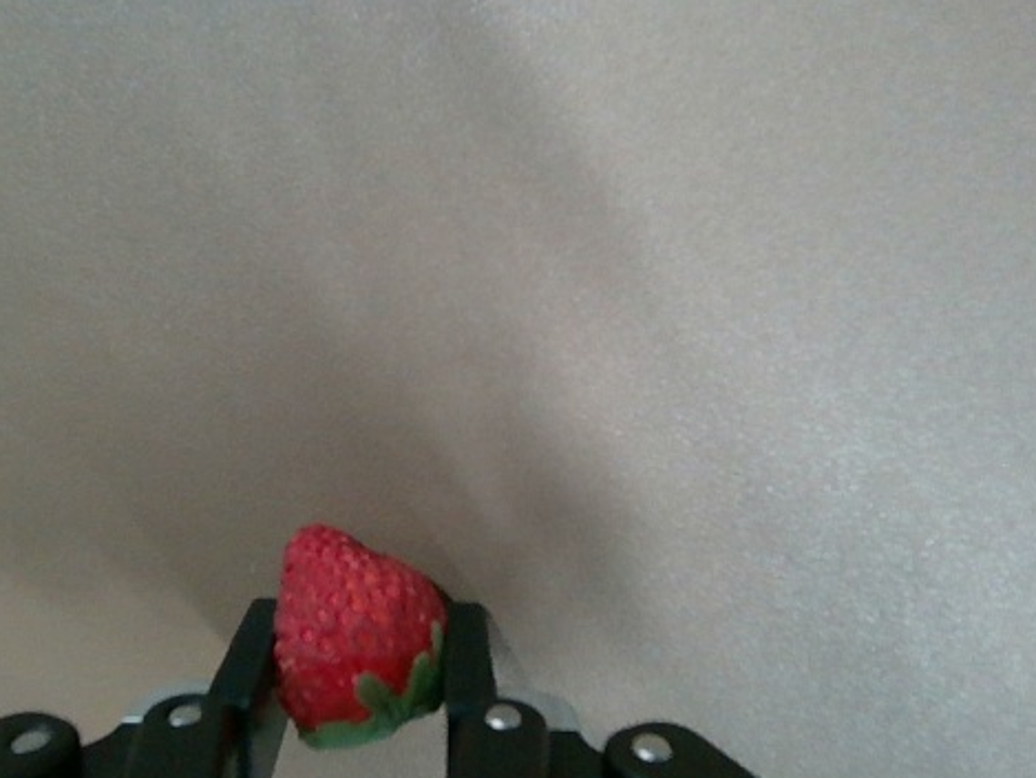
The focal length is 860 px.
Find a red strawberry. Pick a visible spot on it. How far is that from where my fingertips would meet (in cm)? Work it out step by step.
Where the fingertips would meet: pixel (366, 684), depth ≈ 16.4 cm
Red strawberry: pixel (361, 617), depth ≈ 13.5 cm
Forward = object depth − fingertip depth = 13.5 − 16.4 = -2.9 cm
Right of the fingertips ≈ 0.1 cm
Down from the fingertips ≈ -2.2 cm
Total distance = √(forward² + right² + down²) = √((-2.9)² + 0.1² + (-2.2)²) = 3.6 cm
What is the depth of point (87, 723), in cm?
16.9
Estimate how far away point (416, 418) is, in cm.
15.0
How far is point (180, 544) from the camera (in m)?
0.160
